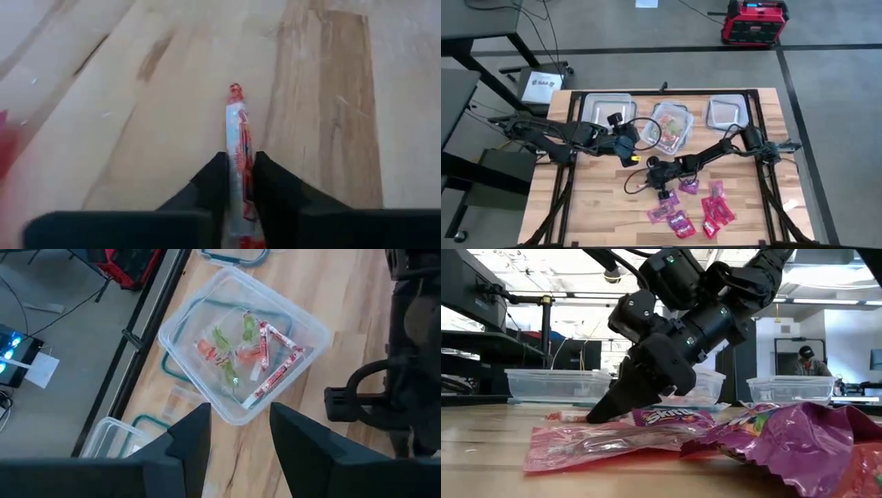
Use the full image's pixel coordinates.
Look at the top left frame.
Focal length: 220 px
Q: My camera shows the candy stick seen at (237, 138); should I move up or down in this frame to point straight at it?
A: up
Q: camera to the candy stick seen at (237, 138) distance pls
Report lengths in m. Roughly is fine. Leave out the unit.
A: 0.10
